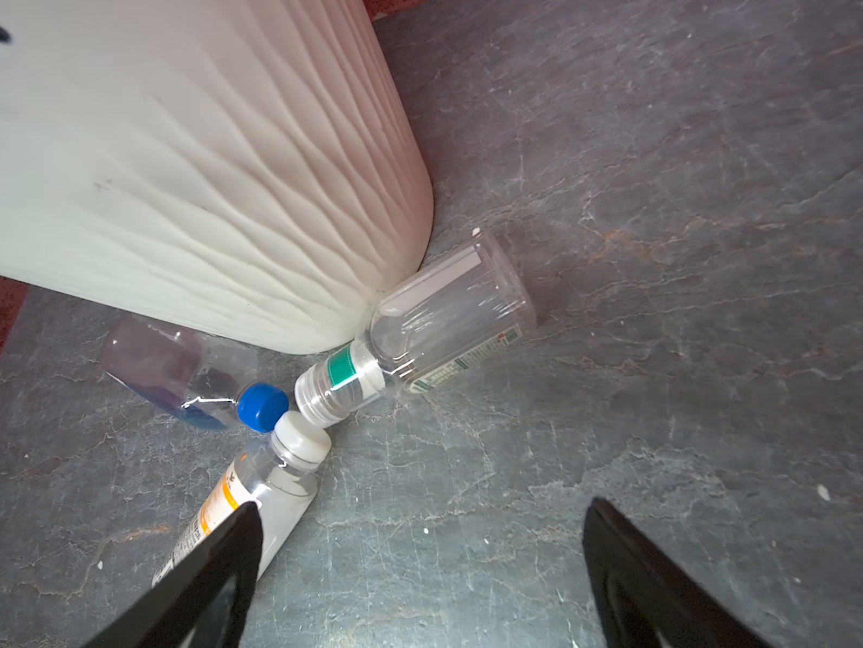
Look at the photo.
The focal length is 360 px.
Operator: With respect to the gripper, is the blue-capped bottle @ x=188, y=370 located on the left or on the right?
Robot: left
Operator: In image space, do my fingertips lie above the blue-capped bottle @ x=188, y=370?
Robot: no
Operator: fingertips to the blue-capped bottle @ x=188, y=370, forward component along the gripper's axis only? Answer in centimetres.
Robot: about 16.1 centimetres
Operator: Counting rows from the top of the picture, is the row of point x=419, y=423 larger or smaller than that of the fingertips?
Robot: smaller
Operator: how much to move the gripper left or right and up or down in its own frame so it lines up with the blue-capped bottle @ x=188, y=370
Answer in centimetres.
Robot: left: 16.6 centimetres, then down: 6.7 centimetres
